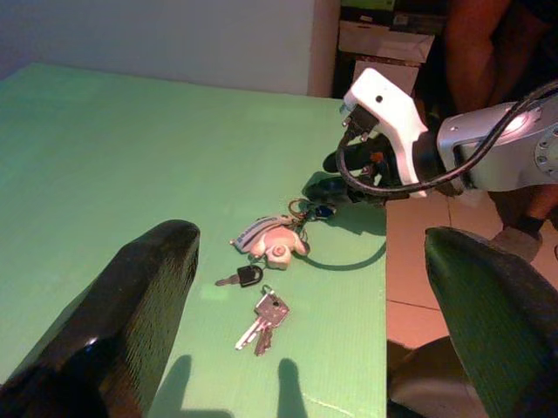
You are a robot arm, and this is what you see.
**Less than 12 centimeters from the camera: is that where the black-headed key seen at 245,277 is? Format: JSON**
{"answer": false}

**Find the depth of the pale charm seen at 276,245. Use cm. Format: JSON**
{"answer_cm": 31.9}

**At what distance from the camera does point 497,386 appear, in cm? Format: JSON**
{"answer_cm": 7.0}

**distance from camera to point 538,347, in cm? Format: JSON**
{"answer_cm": 6.0}

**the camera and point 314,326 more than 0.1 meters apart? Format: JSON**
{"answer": true}

